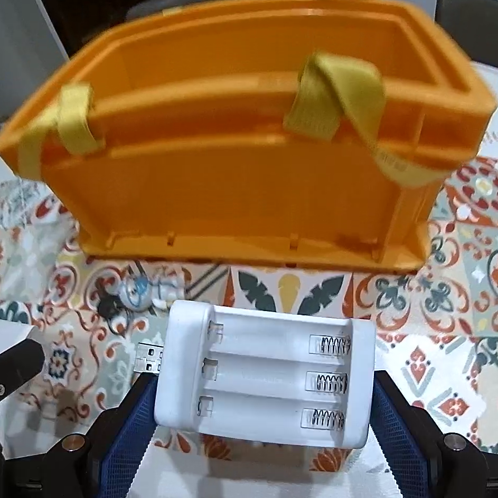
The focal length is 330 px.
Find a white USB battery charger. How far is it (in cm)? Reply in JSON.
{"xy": [266, 377], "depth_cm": 11.0}
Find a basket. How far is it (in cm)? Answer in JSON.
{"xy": [248, 181], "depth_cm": 17.6}
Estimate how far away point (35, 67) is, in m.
1.016
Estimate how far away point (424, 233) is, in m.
0.219
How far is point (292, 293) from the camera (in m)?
0.232
